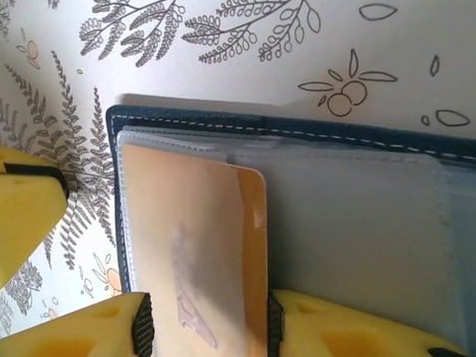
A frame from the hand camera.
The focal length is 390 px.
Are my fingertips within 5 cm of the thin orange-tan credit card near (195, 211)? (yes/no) Yes
